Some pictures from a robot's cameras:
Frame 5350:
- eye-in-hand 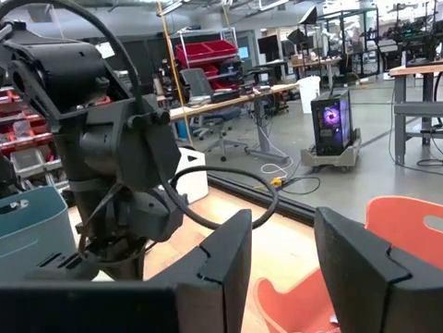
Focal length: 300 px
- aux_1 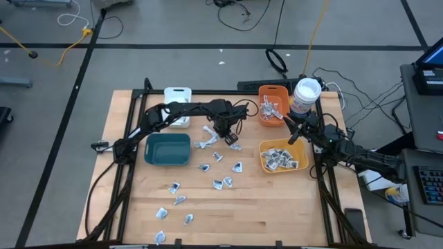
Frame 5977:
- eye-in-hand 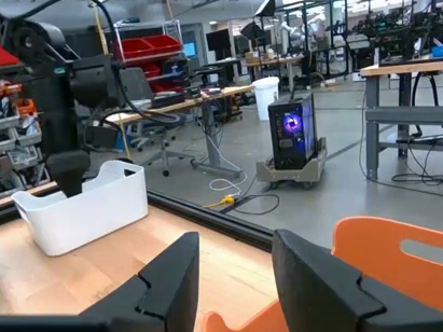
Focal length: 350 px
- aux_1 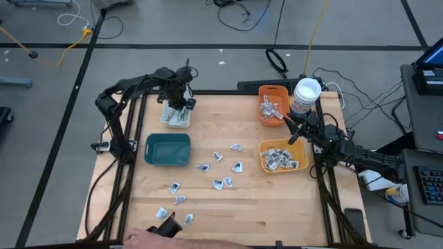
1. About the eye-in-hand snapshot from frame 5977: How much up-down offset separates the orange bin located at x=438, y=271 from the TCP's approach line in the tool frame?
Just 10.7 centimetres down.
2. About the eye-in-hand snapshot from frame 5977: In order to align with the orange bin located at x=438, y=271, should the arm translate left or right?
Right, that's it.
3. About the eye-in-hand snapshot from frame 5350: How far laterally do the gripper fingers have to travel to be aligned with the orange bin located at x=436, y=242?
17.0 centimetres to the right or so.
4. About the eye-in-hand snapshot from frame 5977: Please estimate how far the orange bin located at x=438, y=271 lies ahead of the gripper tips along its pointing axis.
14.1 centimetres more.
